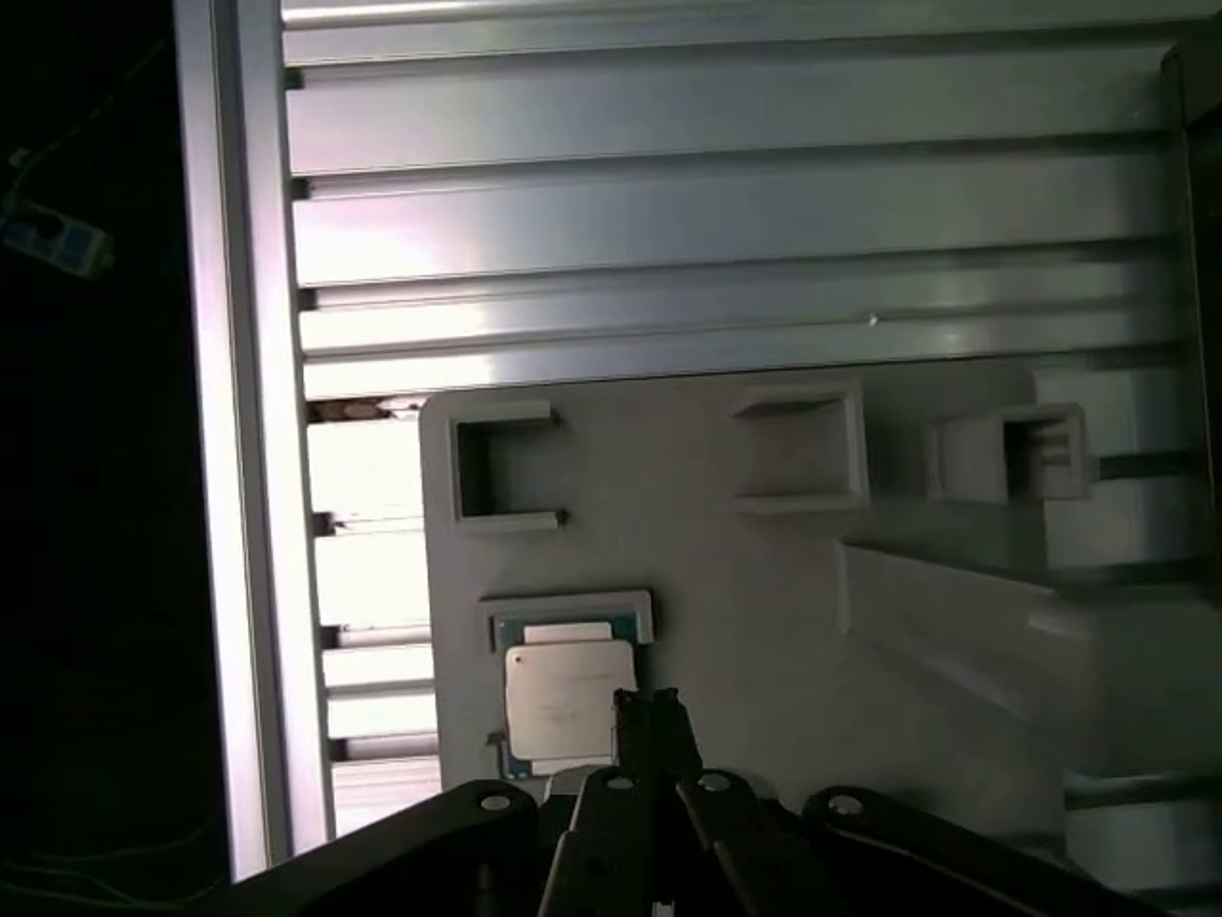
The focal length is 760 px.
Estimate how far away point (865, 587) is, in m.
0.243
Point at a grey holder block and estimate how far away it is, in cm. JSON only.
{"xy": [1037, 472], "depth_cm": 24.3}
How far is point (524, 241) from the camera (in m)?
0.268
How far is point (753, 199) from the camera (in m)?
0.270
